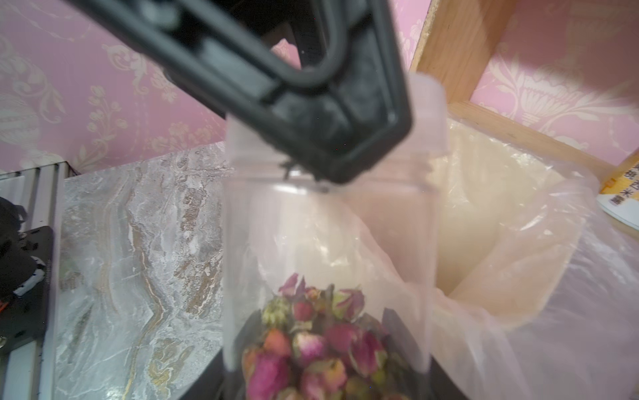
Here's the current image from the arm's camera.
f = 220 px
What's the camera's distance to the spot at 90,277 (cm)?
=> Looks like 34.8 centimeters.
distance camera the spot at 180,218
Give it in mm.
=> Estimated at 447 millimeters.
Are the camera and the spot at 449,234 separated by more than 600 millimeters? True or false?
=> False.
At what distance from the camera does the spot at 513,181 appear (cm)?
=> Looks like 21.4 centimeters.
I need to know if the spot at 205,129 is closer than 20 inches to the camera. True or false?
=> False.
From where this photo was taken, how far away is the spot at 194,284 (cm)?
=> Maybe 35.7 centimeters.
